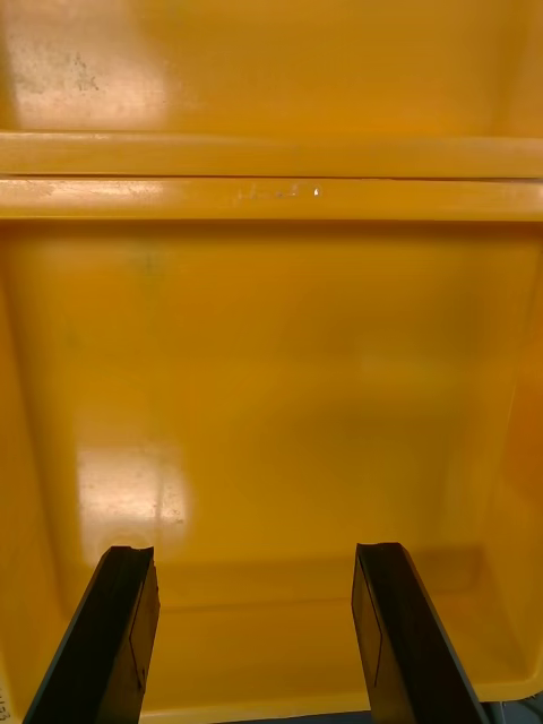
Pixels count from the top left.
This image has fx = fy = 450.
Q: I'd like the distance from the camera to the bin at (272,339). No need to be exact.
A: 26cm.
Q: Which of the spot at (84,449) or the spot at (455,209) is the shorter distance from the camera?
A: The spot at (455,209).
Q: The spot at (19,377) is how far from the camera? No need to be exact.
A: 25cm.
Q: What's the depth to the spot at (84,302)? No need to be exact.
A: 24cm.
